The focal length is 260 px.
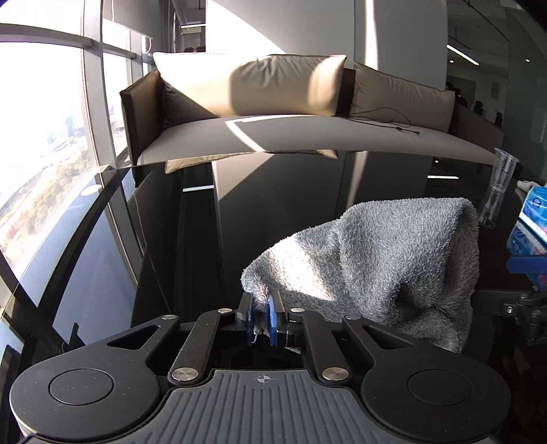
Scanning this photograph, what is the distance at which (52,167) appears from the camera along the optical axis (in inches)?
45.22

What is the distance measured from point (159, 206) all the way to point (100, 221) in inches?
3.11

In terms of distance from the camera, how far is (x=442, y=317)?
0.127m

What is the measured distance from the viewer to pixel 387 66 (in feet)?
4.379

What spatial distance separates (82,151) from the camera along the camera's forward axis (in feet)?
5.116

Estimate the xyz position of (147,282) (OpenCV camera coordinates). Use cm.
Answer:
(-9.3, 3.7, 19.9)

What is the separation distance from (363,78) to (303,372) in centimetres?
162.5

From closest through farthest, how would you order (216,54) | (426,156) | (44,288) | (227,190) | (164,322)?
(164,322)
(44,288)
(227,190)
(426,156)
(216,54)

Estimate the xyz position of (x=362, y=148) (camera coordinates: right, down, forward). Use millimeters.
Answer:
(353, -307, 782)

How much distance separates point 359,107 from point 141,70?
10.135 feet

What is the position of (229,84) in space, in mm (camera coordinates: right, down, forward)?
(-132, -707, 1014)

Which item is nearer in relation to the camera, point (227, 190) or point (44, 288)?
point (44, 288)

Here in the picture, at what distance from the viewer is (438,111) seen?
4.338ft

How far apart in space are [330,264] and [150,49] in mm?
4251

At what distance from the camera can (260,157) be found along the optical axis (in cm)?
43.3

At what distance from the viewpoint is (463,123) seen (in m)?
1.324

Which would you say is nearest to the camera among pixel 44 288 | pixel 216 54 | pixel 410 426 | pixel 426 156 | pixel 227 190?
pixel 410 426

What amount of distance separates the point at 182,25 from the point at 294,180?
6.511m

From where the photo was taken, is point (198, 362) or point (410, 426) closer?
point (410, 426)

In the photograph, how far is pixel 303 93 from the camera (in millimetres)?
1113

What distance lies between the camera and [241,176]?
36.2 cm

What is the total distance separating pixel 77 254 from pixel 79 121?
197.2cm

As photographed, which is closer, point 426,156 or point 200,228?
point 200,228
